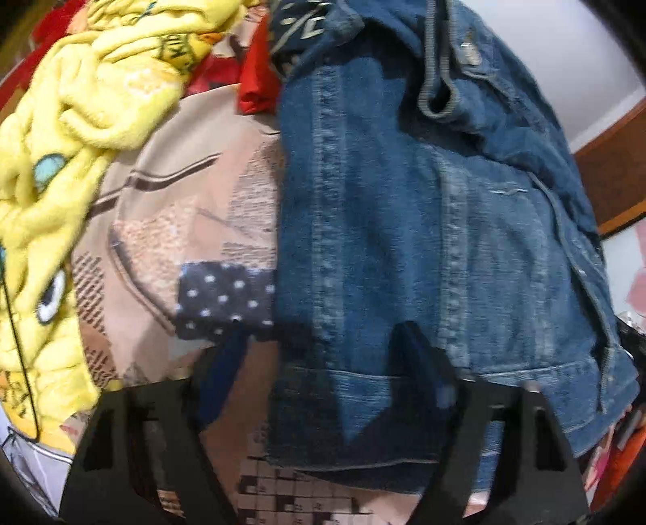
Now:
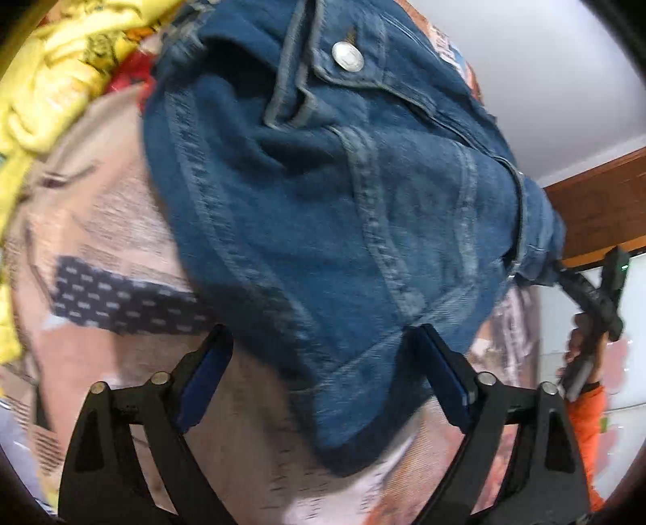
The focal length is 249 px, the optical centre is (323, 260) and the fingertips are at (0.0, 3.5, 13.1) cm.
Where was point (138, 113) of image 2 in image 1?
[236, 112]
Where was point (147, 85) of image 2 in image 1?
[240, 84]
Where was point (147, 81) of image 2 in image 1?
[238, 81]
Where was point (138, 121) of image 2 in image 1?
[243, 118]
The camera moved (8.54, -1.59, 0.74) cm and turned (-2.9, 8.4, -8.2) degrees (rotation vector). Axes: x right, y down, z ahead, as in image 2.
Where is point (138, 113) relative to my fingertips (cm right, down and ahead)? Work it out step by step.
Same point in image 1: (236, 112)
Lens distortion: too large to triangulate
Depth by eye ~ 14.0 cm
Right of the camera ~ -15.9 cm
Down from the camera ~ -12.7 cm
From the fingertips = (right, down, depth) - fingertips = (-15.9, -12.7, 14.0) - (0.0, 3.5, 13.1) = (-15.9, -16.2, 0.9) cm
Between the fingers? no
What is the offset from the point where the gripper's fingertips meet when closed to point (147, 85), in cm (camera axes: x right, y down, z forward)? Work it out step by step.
Same point in image 1: (240, 84)
Lens distortion: too large to triangulate
Depth by eye ~ 13.7 cm
Right of the camera ~ -15.9 cm
Down from the camera ~ -15.8 cm
From the fingertips = (right, down, depth) - fingertips = (-15.9, -15.8, 13.7) - (0.0, 3.5, 13.1) = (-15.9, -19.3, 0.6) cm
Between the fingers? no
